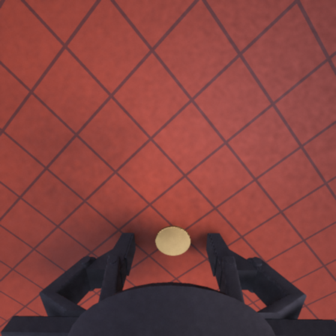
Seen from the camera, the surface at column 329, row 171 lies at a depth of 0.096 metres.
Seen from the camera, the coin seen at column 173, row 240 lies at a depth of 0.112 metres.
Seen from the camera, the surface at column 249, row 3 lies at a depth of 0.072 metres.
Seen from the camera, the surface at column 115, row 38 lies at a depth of 0.077 metres.
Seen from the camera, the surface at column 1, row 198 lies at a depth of 0.107 metres.
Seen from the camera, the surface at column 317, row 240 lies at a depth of 0.111 metres.
